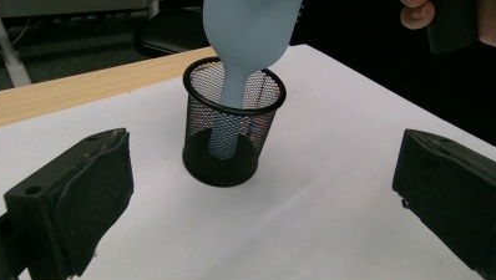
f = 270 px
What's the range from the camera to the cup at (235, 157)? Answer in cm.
approximately 24.9 cm
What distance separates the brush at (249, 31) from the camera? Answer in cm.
approximately 19.1 cm
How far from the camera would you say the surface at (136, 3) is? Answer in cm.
approximately 158.9 cm
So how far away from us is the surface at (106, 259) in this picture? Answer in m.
approximately 0.204 m
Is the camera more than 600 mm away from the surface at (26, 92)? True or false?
false
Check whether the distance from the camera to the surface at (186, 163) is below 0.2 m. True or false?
false
